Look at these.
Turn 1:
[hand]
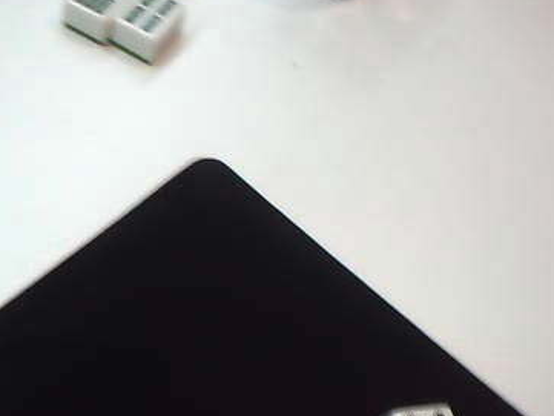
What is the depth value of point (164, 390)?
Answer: 13.2 inches
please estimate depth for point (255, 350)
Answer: 14.3 inches
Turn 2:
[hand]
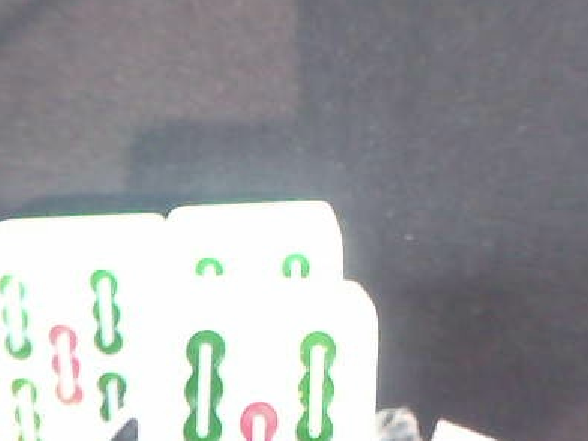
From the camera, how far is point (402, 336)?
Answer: 6.0 inches
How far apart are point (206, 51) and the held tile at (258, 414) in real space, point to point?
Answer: 2.8 inches
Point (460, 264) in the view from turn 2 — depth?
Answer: 5.9 inches
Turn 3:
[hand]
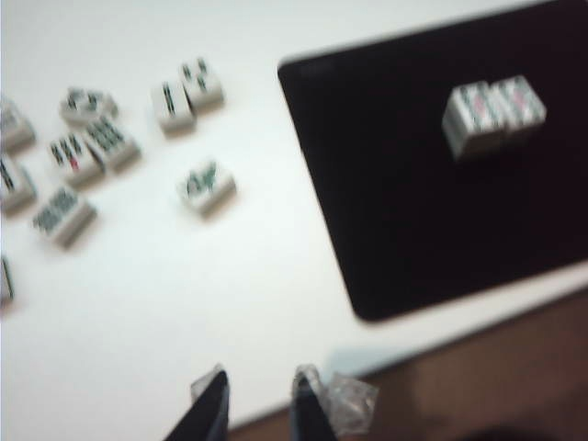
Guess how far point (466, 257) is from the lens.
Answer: 13.8 inches
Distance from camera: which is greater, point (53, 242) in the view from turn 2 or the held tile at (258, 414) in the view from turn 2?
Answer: point (53, 242) in the view from turn 2
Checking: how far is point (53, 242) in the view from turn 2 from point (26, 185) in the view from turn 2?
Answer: 0.8 inches
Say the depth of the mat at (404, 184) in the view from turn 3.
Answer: 15.0 inches
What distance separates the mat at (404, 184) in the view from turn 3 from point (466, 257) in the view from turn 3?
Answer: 3.3 inches
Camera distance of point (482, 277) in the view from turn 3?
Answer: 13.5 inches
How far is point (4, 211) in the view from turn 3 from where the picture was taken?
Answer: 14.9 inches
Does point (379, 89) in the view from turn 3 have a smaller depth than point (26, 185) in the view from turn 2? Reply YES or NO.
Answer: NO
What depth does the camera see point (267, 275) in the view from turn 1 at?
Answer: 15.4 inches
